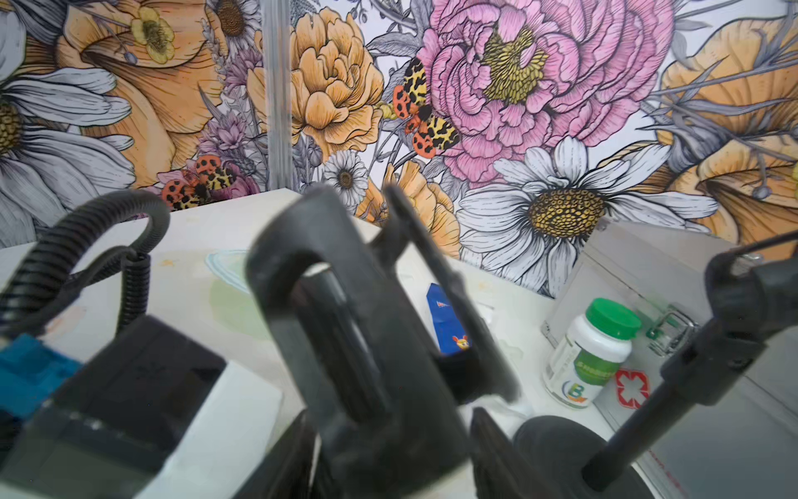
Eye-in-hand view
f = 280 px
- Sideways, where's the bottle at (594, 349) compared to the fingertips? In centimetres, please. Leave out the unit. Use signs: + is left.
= -19.0
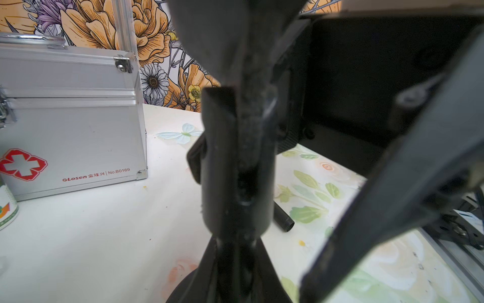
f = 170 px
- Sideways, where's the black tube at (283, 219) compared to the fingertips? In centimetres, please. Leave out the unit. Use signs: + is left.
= -5.9
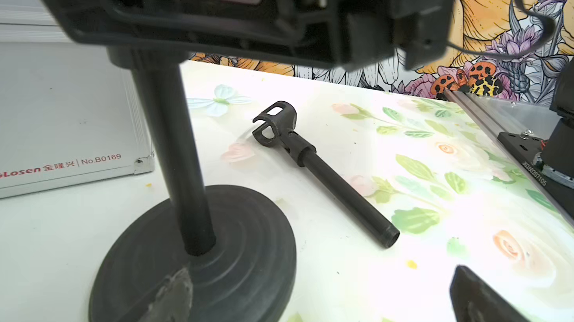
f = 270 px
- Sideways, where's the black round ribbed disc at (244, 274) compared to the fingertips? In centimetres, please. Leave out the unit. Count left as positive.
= 4.6
